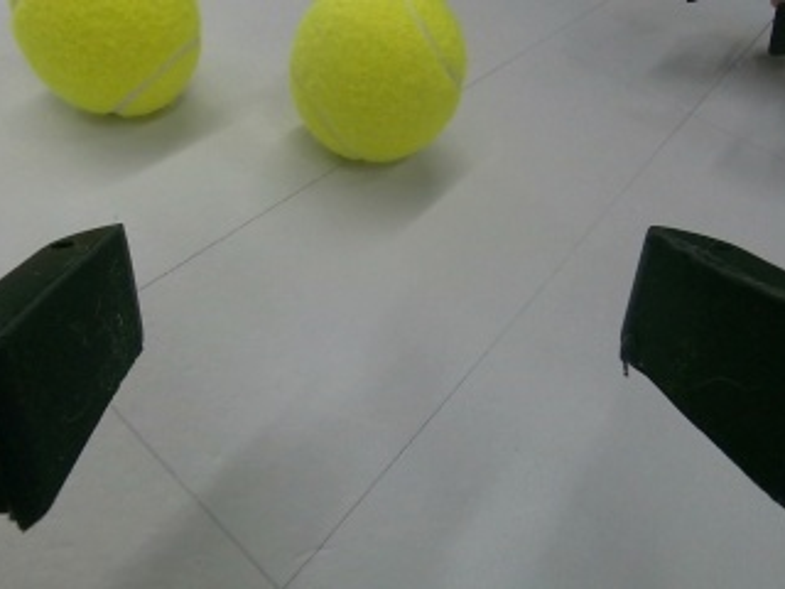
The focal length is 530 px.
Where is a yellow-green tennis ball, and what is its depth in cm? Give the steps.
Pixel: (111, 50)
Edge pixels: (28, 58), (197, 58)
Size in pixels = 197 - 28 = 169 px
Actual size ~ 5.8 cm
Depth = focal length * actual size / size in pixels = 530 * 5.8 / 169 = 18.2 cm
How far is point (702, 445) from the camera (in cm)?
15.6
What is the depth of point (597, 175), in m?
0.237
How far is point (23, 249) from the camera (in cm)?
16.3
